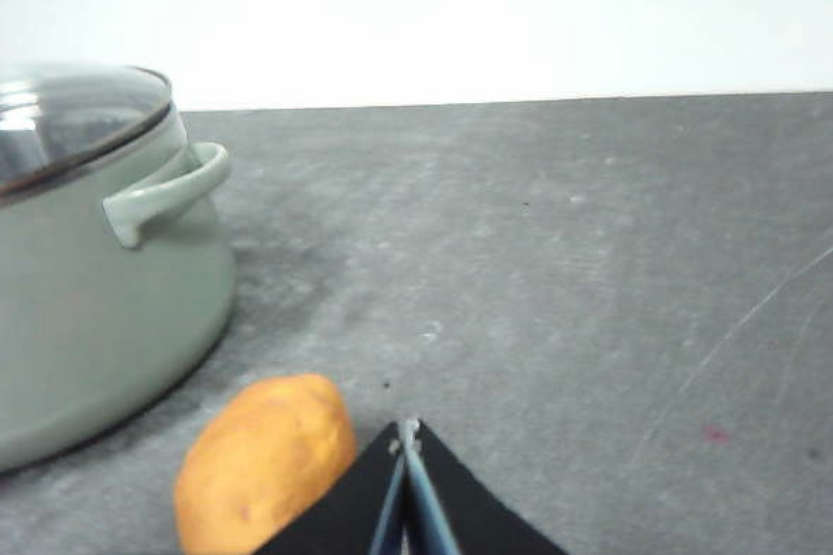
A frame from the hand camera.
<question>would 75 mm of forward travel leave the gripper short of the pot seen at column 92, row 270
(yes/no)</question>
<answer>yes</answer>
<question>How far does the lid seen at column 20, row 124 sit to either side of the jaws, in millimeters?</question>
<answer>Probably 239 mm left.</answer>
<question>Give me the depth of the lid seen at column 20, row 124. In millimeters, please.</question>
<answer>The depth is 397 mm.</answer>
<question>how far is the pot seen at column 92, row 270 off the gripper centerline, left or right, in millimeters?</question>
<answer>Just about 141 mm left.</answer>
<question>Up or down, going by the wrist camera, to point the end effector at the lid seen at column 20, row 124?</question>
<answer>Go up to aim at the lid seen at column 20, row 124.</answer>
